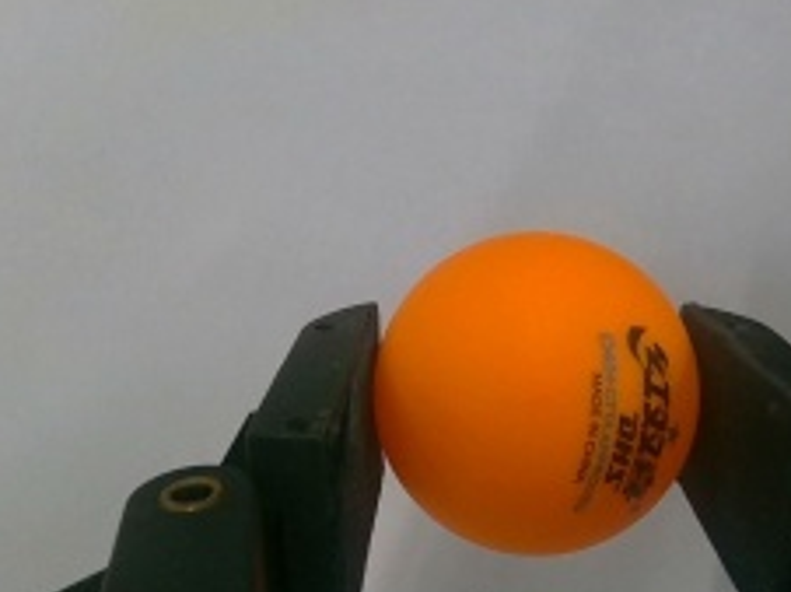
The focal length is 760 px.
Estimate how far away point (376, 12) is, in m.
0.250
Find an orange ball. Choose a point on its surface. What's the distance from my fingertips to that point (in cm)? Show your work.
Where the fingertips would meet: at (519, 371), depth ≈ 11.2 cm
Orange ball: at (537, 369), depth ≈ 8.0 cm
Forward = object depth - fingertip depth = 8.0 - 11.2 = -3.2 cm
Right of the fingertips ≈ -0.1 cm
Down from the fingertips ≈ -0.1 cm
Straight-line distance = √(forward² + right² + down²) = √((-3.2)² + (-0.1)² + (-0.1)²) = 3.2 cm
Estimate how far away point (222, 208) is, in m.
0.204
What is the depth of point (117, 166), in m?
0.204
